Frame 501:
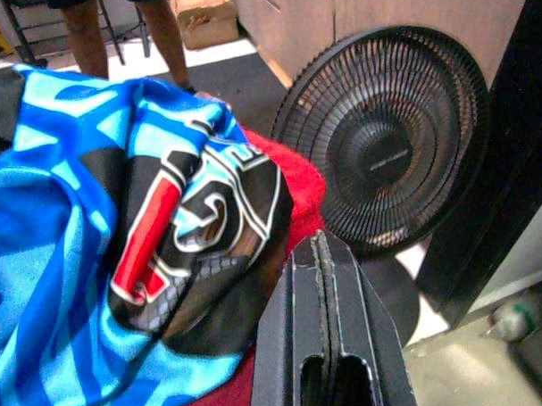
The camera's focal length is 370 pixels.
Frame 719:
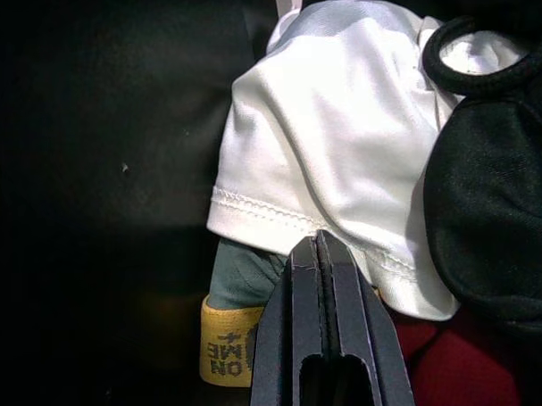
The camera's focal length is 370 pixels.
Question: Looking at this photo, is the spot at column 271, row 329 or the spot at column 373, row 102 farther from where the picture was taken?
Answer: spot at column 373, row 102

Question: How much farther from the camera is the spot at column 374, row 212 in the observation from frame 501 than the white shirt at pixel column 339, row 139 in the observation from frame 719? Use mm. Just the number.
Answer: 403

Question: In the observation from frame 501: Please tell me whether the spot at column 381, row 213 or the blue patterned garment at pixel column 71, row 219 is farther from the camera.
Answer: spot at column 381, row 213

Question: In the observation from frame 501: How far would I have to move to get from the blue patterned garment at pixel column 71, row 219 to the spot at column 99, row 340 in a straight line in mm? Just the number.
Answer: 46

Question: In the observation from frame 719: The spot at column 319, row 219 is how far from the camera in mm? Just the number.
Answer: 125

